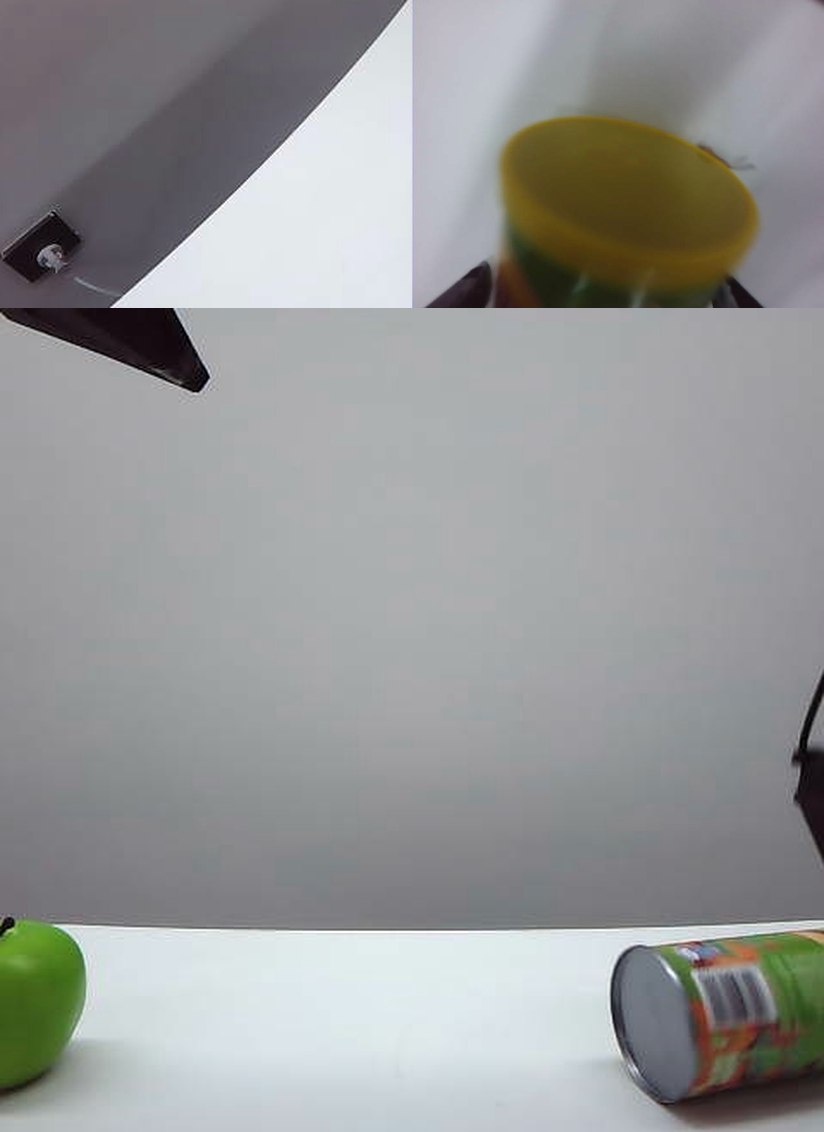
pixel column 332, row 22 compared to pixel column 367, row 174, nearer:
pixel column 367, row 174
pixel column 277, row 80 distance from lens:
1086 mm
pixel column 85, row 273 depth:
1032 mm
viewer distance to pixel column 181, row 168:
1046 mm
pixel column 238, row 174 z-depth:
1158 mm
